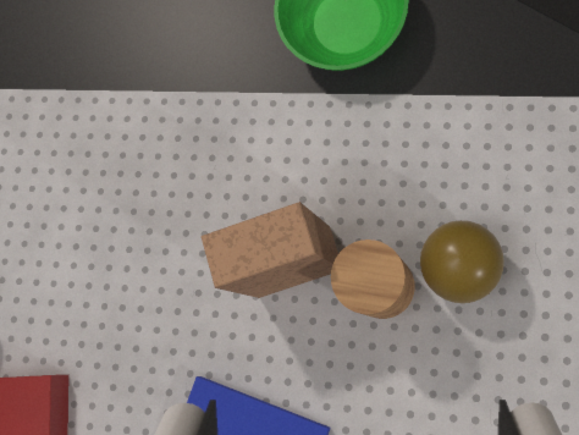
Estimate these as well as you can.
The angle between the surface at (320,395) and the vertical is 90 degrees.
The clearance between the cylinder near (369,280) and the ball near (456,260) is 0.8 centimeters.
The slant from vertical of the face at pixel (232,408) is 90 degrees.
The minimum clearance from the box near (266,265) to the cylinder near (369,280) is 0.8 centimeters.
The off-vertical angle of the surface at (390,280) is 90 degrees.
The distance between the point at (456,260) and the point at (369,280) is 6.0 centimeters.
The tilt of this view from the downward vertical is 17 degrees.
